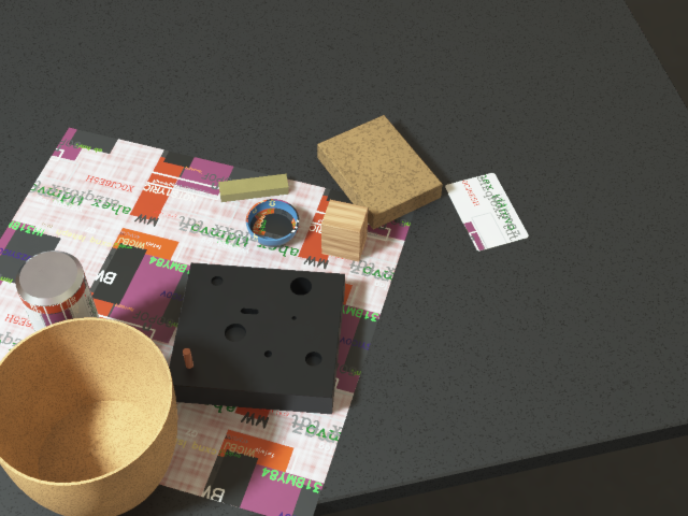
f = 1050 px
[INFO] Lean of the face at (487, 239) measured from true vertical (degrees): 90
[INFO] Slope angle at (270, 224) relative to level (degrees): 0
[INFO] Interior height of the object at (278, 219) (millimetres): 15
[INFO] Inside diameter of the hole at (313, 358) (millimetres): 15
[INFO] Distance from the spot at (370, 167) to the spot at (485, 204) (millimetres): 120
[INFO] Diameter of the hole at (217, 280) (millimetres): 11
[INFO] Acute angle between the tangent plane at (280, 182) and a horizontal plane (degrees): 1
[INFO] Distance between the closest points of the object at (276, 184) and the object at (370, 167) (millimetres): 42
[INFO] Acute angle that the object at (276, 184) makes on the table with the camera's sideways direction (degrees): 9
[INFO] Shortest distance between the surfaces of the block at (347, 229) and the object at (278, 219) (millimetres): 27
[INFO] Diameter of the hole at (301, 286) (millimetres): 20
